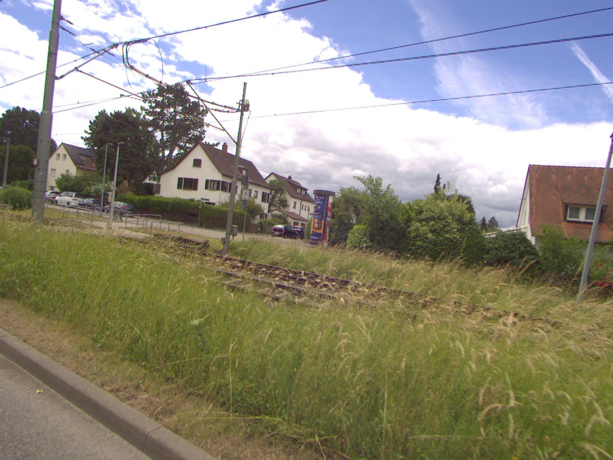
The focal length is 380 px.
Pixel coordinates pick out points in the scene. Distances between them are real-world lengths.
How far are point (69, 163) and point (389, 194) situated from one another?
64899mm

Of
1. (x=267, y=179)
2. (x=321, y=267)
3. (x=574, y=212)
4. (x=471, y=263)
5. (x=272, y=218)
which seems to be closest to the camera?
(x=321, y=267)

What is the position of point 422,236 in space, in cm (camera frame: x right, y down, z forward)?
(649, 36, 2072)

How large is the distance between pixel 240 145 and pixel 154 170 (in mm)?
59162

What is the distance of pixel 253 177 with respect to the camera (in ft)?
185

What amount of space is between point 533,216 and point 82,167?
69718 mm

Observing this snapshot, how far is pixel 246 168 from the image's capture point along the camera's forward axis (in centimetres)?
5676

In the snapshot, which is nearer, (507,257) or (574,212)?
(507,257)

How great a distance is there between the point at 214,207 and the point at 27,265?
35.2 m

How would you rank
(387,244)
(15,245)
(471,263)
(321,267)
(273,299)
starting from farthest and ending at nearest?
(387,244) → (471,263) → (321,267) → (273,299) → (15,245)

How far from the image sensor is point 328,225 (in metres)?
27.4

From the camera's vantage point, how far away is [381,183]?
71.5ft

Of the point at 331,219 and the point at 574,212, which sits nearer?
the point at 574,212

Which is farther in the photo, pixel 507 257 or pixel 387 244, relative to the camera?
pixel 387 244

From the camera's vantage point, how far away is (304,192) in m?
72.4

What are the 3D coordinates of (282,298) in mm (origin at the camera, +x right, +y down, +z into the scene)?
(-513, 1457, 8348)

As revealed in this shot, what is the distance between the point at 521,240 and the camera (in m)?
18.1

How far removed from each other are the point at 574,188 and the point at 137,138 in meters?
62.5

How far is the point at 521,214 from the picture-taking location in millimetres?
31749

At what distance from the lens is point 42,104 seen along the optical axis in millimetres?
12445

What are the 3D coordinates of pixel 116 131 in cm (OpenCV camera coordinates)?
(-3100, -1555, 6434)

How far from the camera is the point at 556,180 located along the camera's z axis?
27.2m

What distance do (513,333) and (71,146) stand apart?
79.2m
